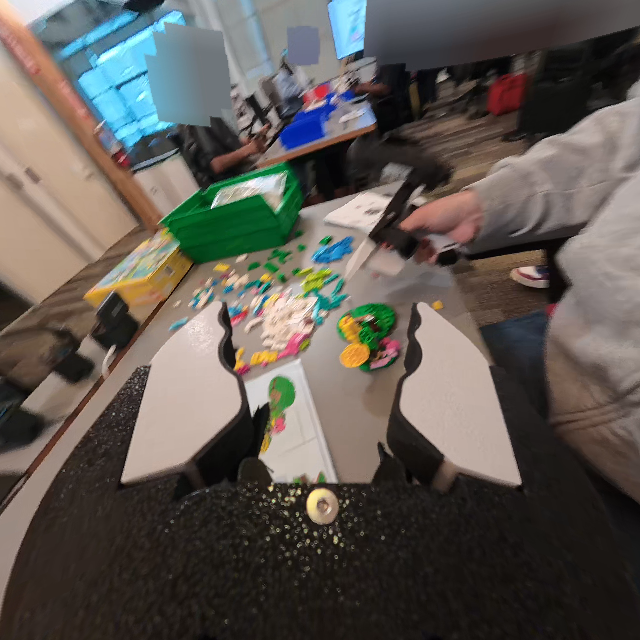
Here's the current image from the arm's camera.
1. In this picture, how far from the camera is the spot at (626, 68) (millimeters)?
Roughly 1856mm.
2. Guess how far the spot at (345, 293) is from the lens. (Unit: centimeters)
I'd estimate 43.3cm.
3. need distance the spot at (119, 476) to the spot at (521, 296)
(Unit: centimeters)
Around 150.4cm.
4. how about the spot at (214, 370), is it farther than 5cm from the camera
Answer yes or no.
yes
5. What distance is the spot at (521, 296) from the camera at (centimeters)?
Depth: 121.2cm.
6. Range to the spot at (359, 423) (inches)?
Around 10.7in.
